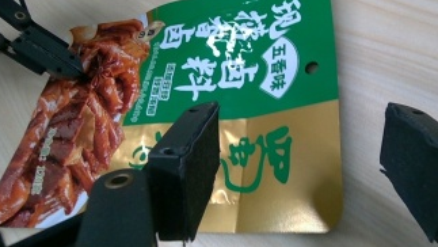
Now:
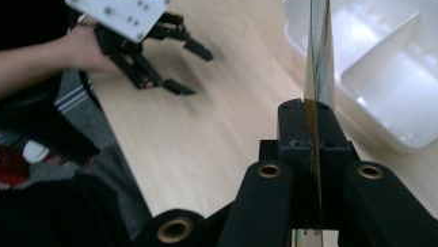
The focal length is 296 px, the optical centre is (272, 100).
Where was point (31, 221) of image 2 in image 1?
out of view
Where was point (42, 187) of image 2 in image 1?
out of view
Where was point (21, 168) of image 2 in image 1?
out of view
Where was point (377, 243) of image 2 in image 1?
on the gripper
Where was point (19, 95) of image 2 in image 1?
out of view
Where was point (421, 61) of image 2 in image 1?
out of view
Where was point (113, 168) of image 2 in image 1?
out of view
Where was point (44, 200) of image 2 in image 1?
out of view
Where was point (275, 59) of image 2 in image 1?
out of view
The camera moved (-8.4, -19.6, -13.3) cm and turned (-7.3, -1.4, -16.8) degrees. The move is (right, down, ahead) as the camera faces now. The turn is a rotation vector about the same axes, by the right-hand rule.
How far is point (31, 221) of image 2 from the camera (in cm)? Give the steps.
Same point in image 1: out of view, so can't triangulate
Depth by eye ≈ 38.8 cm
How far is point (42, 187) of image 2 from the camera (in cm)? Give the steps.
Same point in image 1: out of view, so can't triangulate
Depth by eye ≈ 47.0 cm
